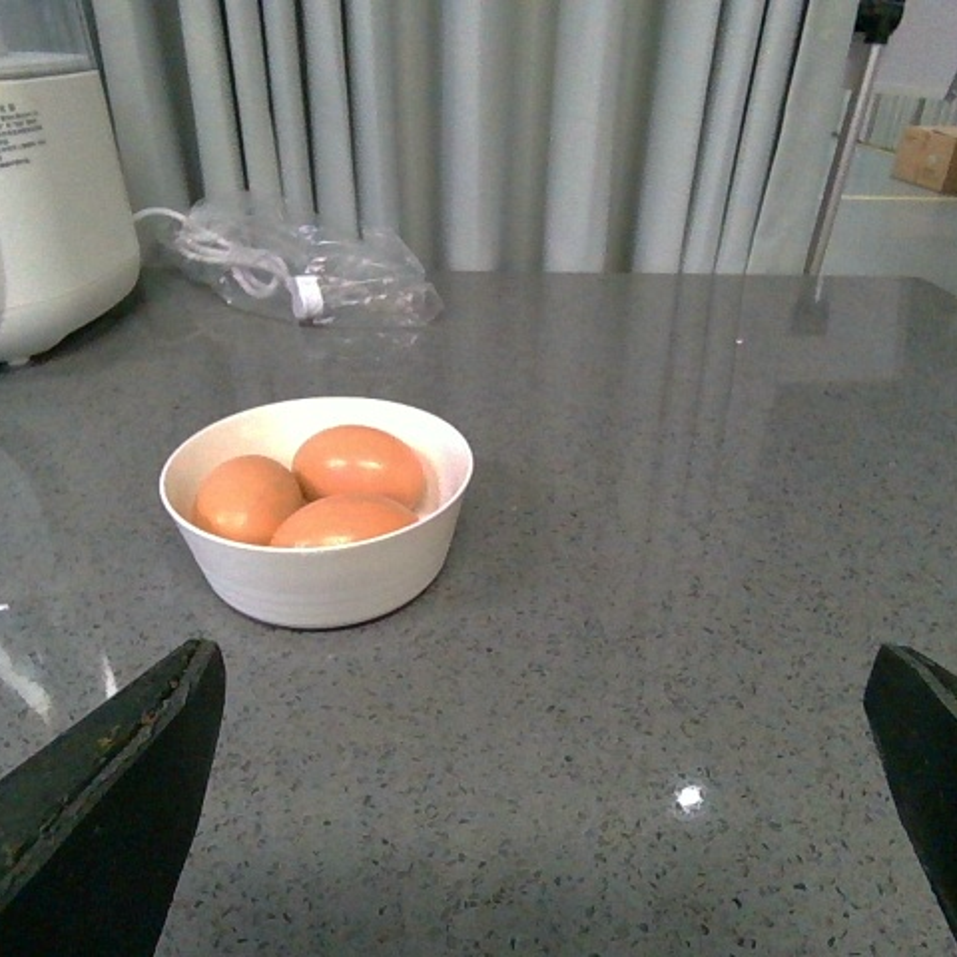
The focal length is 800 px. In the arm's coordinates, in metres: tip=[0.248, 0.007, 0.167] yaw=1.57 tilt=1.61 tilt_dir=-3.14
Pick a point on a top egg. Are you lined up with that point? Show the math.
Top egg: pixel (343, 459)
Where the gripper would land if it went straight down: below the picture
Error right in the picture: about -0.063 m
Error up in the picture: about 0.219 m
Picture right, in the arm's axes = (cos(yaw), sin(yaw)) = (cos(1.57), sin(1.57)) = (0.001, 1.000)
Picture up, in the arm's axes = (-sin(yaw), cos(yaw)) = (-1.000, 0.001)
Move = error right * picture right + error up * picture up = -0.063 * (0.001, 1.000) + 0.219 * (-1.000, 0.001) = (-0.219, -0.063) m
New position = tip + move = (0.248, 0.007) + (-0.219, -0.063) = (0.029, -0.056) m
Distance to move = sqrt((-0.219)^2 + (-0.063)^2) = 0.228 m
Lined up (within 0.02 m)? 0.228 >= 0.02, so no
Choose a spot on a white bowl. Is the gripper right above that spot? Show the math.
White bowl: pixel (335, 587)
Where the gripper would land if it went straight down: below the picture
Error right in the picture: about -0.056 m
Error up in the picture: about 0.148 m
Picture right, in the arm's axes = (cos(yaw), sin(yaw)) = (cos(1.57), sin(1.57)) = (0.001, 1.000)
Picture up, in the arm's axes = (-sin(yaw), cos(yaw)) = (-1.000, 0.001)
Move = error right * picture right + error up * picture up = -0.056 * (0.001, 1.000) + 0.148 * (-1.000, 0.001) = (-0.148, -0.056) m
New position = tip + move = (0.248, 0.007) + (-0.148, -0.056) = (0.100, -0.049) m
Distance to move = sqrt((-0.148)^2 + (-0.056)^2) = 0.158 m
Lined up (within 0.02 m)? 0.158 >= 0.02, so no
